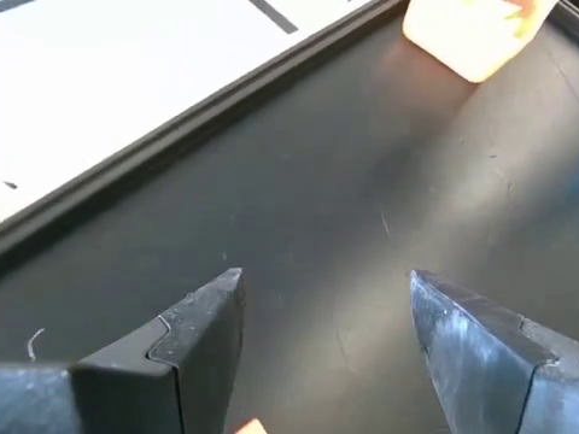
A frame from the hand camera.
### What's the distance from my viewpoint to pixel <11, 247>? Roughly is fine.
25 cm

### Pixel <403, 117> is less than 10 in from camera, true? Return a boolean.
False

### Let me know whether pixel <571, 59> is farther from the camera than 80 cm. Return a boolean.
False

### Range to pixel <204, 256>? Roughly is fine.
28 cm

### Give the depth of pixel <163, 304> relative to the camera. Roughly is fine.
26 cm

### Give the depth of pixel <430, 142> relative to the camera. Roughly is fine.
37 cm

